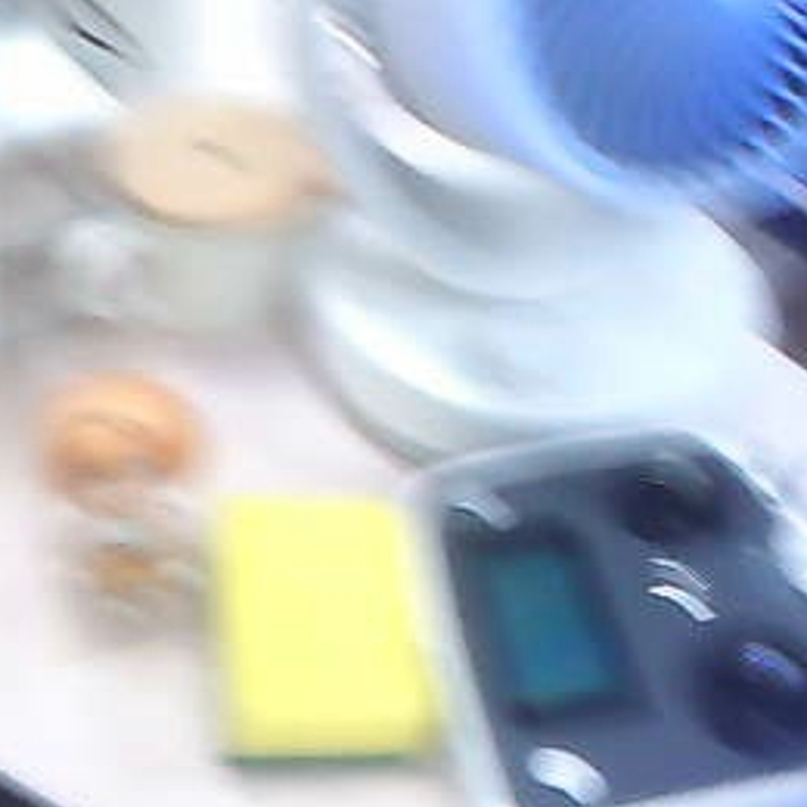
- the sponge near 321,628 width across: 7 cm
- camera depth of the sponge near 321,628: 50 cm
